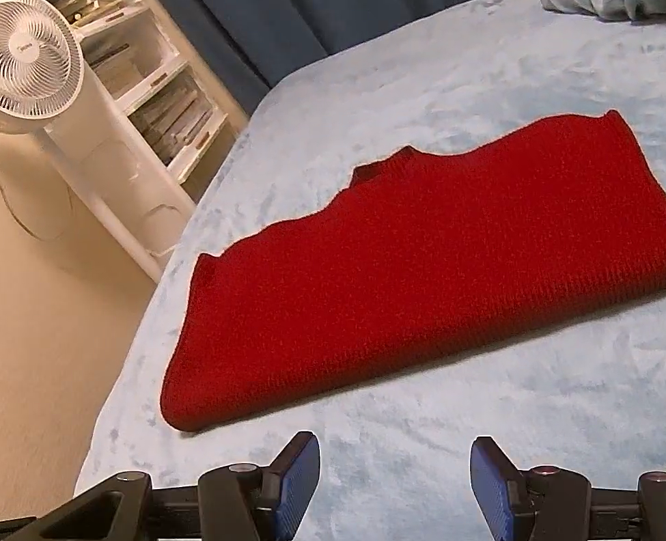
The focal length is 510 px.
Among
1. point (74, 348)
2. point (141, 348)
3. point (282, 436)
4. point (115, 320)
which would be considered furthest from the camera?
point (115, 320)

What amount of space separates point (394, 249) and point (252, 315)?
0.523 feet

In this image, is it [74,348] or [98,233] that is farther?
[98,233]

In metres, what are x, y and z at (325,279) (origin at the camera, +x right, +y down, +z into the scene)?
(-0.008, 0.008, 0.507)

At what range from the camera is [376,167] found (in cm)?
64.1

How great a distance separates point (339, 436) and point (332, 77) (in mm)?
1090

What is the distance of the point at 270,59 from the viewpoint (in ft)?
4.882

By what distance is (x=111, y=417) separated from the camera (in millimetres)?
607

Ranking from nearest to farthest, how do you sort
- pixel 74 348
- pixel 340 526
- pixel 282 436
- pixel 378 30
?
pixel 340 526, pixel 282 436, pixel 74 348, pixel 378 30

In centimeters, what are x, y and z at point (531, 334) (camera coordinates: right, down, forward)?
(15.3, 4.8, 37.1)

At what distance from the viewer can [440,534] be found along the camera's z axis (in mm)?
291

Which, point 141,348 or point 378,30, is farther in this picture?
point 378,30

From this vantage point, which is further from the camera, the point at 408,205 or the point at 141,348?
the point at 141,348

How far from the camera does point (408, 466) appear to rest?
343 mm

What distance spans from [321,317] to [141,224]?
3.355 ft

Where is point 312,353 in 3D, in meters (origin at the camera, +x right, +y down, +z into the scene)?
(-0.018, 0.071, 0.436)

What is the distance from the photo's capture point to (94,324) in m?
1.184

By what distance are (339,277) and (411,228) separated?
0.085 meters

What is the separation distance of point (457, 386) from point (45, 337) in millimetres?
1014

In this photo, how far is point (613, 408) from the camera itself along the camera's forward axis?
0.289 metres

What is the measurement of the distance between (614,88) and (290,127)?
2.352 ft

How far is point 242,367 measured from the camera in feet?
1.532

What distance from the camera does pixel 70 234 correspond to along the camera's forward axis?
119.4cm
